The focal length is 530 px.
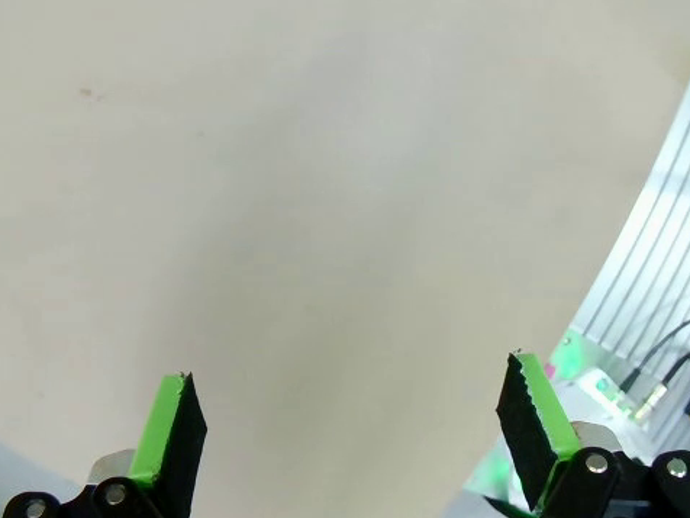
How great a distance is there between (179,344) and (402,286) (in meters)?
0.180

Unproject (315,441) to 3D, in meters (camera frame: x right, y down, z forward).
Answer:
(-0.024, 0.155, 0.429)

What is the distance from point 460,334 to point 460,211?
0.332 ft

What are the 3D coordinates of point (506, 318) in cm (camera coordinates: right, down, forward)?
(13.5, 5.0, 42.3)

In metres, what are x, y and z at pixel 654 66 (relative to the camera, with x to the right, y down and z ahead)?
(0.275, -0.167, 0.387)

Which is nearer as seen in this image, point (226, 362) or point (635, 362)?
point (226, 362)

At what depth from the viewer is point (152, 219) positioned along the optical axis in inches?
14.61

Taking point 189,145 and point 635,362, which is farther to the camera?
point 635,362

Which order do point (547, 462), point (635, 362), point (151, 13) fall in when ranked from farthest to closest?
point (635, 362), point (151, 13), point (547, 462)

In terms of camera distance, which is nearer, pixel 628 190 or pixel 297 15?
pixel 297 15

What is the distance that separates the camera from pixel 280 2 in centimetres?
34.5

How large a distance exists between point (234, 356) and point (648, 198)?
511mm

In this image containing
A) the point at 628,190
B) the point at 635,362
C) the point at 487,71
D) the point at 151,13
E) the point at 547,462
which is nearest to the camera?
the point at 547,462

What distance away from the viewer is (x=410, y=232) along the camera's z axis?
39.5cm

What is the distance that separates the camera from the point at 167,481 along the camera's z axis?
0.339 ft

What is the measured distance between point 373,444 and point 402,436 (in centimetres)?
2.6

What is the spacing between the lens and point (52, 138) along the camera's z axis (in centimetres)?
34.7

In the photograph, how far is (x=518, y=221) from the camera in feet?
1.325

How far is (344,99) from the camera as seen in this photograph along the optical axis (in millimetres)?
366

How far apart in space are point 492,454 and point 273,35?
53.1 centimetres

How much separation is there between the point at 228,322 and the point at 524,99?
28.8 centimetres

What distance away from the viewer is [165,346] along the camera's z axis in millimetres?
395

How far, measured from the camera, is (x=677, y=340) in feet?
2.043
